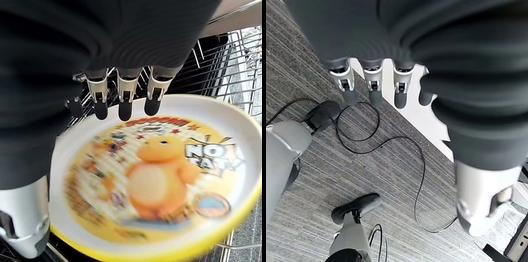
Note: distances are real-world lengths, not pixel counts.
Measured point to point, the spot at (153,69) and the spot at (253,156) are 4.0 in apart.
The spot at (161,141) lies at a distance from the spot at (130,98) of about 2.7 in.
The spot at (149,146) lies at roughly 7.5 in from the camera.
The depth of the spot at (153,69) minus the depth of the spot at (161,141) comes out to -2.8 in.
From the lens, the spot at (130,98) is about 5.9 in away.
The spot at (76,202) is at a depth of 5.4 in.
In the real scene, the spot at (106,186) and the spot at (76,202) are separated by 1.2 in, point to point.
